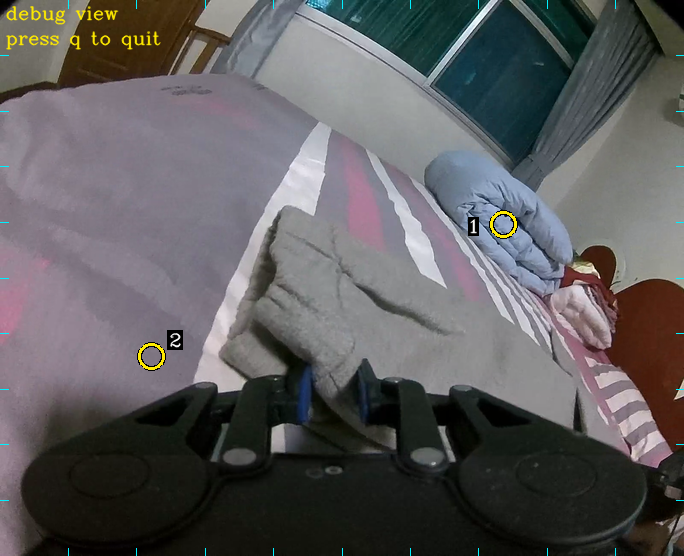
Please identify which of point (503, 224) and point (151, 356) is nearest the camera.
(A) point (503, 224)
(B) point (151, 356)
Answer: (B)
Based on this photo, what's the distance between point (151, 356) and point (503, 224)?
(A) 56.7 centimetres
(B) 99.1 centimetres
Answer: (B)
